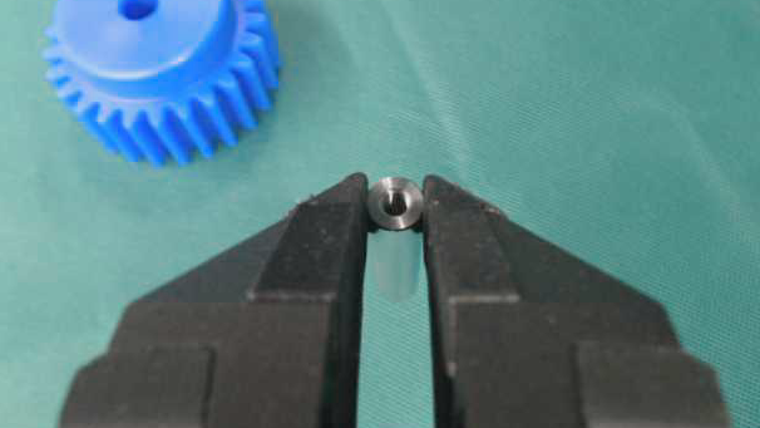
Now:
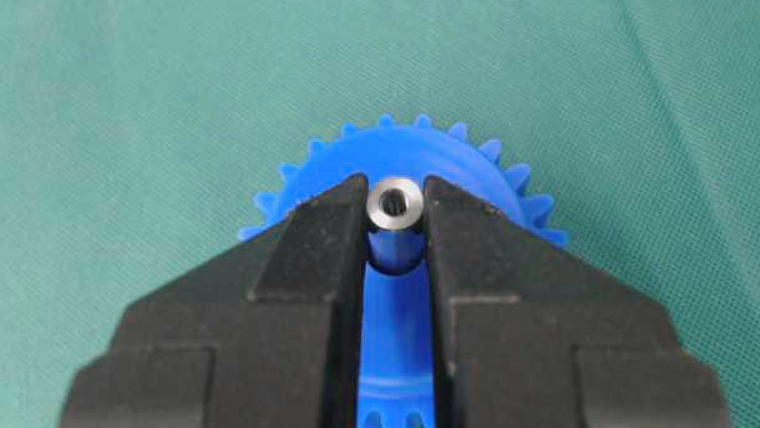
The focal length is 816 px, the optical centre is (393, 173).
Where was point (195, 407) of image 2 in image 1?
on the gripper
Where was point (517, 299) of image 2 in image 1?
on the gripper
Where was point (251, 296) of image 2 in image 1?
on the gripper
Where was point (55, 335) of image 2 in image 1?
out of view
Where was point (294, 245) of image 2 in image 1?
on the gripper
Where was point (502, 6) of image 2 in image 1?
out of view
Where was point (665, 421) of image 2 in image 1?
on the gripper
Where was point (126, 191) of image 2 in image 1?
out of view
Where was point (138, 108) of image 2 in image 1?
out of view
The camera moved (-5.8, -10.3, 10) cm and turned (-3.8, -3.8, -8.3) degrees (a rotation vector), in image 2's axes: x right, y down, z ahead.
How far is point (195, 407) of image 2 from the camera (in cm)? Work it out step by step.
In image 1: it moves with the camera, so can't triangulate
Depth ≈ 7.8 cm
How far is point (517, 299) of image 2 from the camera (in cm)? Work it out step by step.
In image 1: it moves with the camera, so can't triangulate
Depth ≈ 9.7 cm
